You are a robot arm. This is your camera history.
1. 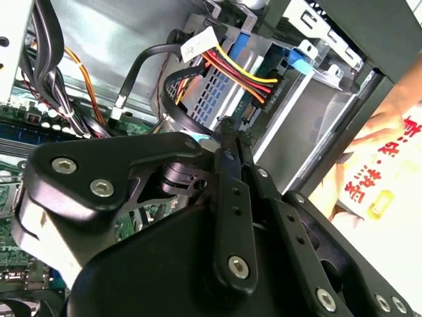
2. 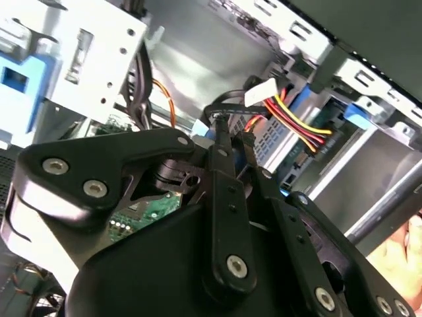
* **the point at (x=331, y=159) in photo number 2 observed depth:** 7.3 inches
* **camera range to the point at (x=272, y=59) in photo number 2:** 11.4 inches
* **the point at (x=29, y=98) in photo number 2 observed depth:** 5.3 inches
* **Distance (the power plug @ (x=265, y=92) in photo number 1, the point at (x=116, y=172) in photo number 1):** 4.6 inches
